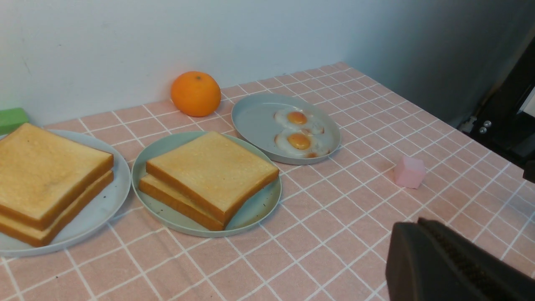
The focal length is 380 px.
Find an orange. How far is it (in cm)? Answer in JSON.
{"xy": [195, 91], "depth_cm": 62.8}
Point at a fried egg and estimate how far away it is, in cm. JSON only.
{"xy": [292, 117], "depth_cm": 73.8}
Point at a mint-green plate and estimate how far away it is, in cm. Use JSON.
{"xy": [259, 206], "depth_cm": 54.2}
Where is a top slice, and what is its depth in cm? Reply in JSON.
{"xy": [51, 166], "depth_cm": 42.2}
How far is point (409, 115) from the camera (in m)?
0.92
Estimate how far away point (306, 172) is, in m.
0.65
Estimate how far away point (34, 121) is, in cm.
53.6
